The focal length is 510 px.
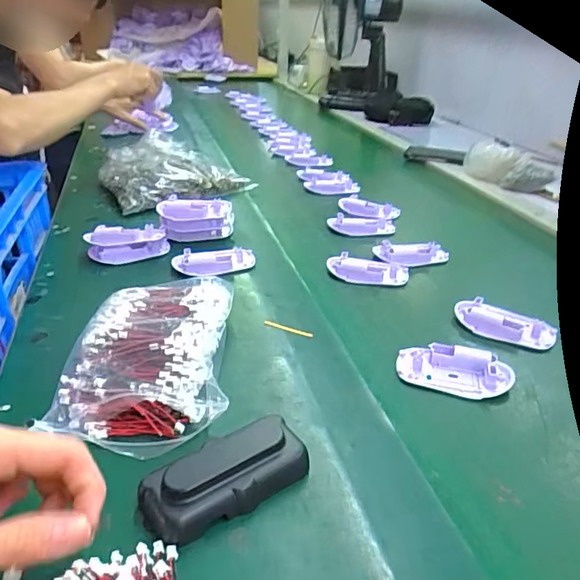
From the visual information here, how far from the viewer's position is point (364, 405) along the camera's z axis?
405 millimetres

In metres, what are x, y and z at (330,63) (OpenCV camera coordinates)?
(0.117, -0.664, 1.506)

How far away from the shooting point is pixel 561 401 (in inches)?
16.94

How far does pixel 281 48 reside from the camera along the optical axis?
6.835 feet

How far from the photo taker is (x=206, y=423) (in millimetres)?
375

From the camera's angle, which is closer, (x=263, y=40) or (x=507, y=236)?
(x=507, y=236)

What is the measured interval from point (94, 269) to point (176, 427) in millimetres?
312

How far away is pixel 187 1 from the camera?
1789 mm

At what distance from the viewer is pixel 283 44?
2.08 metres

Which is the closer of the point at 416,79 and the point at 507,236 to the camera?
the point at 507,236

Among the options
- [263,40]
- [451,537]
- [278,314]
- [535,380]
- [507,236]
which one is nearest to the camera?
[451,537]

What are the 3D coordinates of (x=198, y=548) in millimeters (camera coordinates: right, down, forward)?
(-54, 153, 303)

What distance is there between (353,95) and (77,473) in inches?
52.80

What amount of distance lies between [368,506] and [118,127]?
1104 mm

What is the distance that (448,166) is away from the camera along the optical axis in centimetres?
95.7

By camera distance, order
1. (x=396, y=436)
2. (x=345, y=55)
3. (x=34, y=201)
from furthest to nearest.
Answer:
(x=345, y=55)
(x=34, y=201)
(x=396, y=436)

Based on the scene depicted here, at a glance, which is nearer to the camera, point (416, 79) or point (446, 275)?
point (446, 275)

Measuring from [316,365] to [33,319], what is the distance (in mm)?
297

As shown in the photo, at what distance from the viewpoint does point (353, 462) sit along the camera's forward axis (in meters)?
0.36

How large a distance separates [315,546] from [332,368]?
0.17 metres

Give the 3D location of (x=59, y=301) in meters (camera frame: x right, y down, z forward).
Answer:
(-0.249, 0.012, 0.553)

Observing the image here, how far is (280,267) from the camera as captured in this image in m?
0.62

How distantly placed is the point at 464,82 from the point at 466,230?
64.8 cm
